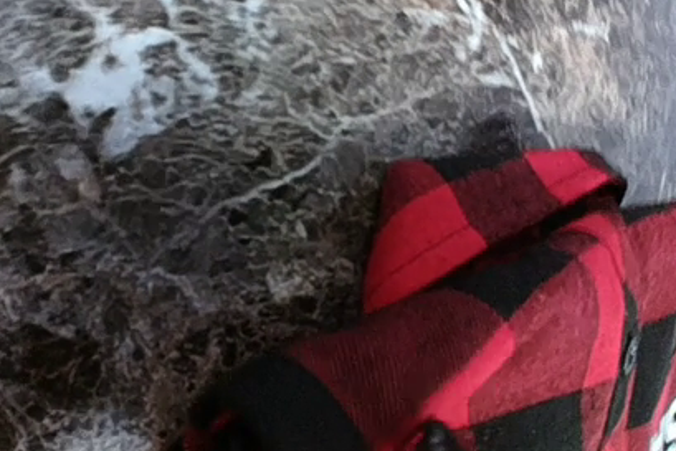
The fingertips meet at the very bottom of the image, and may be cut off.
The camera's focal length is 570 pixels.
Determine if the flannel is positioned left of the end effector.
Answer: nope
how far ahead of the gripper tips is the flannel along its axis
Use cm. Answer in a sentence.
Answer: The flannel lies ahead of the gripper tips, along the gripper axis, by 2.9 cm.
